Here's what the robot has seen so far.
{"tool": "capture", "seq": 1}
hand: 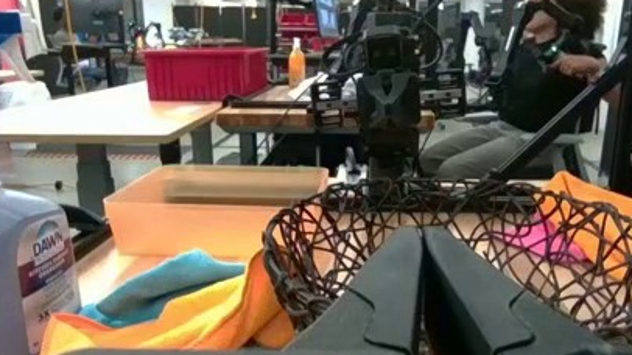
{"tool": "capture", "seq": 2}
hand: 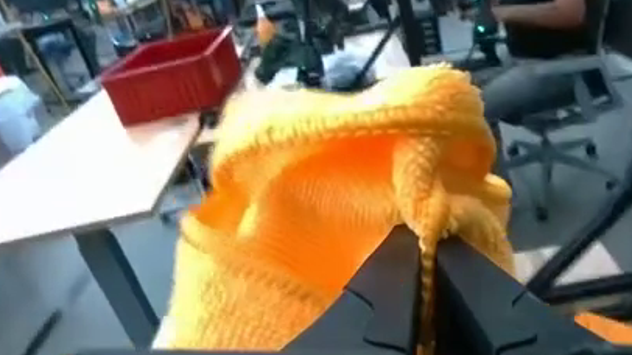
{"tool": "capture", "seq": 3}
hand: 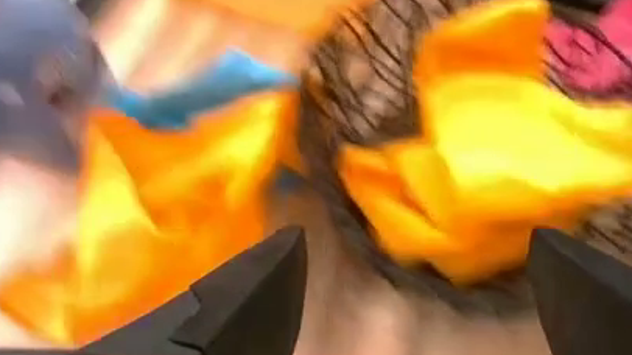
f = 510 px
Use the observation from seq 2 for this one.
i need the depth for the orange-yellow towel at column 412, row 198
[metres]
0.11 m
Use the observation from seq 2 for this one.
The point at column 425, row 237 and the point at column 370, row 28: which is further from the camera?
The point at column 370, row 28
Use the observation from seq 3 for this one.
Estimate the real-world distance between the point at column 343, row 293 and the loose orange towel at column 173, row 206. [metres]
0.15 m
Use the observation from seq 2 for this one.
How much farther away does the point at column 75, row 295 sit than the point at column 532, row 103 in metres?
0.79 m
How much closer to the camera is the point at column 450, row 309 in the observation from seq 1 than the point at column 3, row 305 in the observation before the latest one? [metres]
2.75 m
